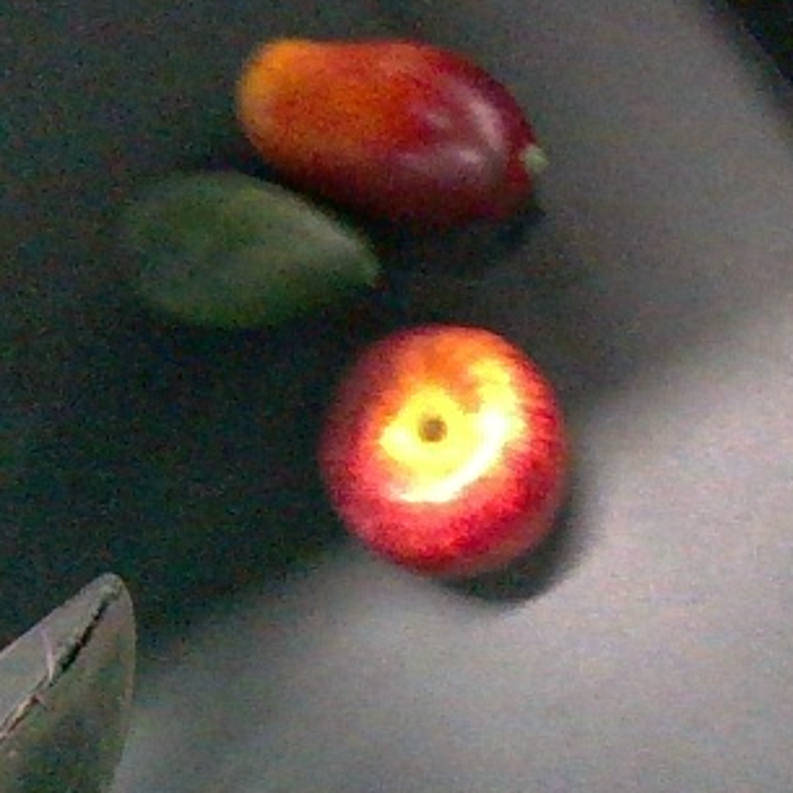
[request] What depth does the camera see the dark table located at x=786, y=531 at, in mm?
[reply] 334 millimetres
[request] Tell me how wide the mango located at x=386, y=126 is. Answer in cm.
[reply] 6.6 centimetres
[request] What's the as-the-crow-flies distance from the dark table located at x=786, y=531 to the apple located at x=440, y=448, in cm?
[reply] 11.7 centimetres
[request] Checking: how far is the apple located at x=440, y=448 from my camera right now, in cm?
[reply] 30.9 centimetres
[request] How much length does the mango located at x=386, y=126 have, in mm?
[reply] 108 millimetres
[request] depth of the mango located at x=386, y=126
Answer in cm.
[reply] 35.1 centimetres
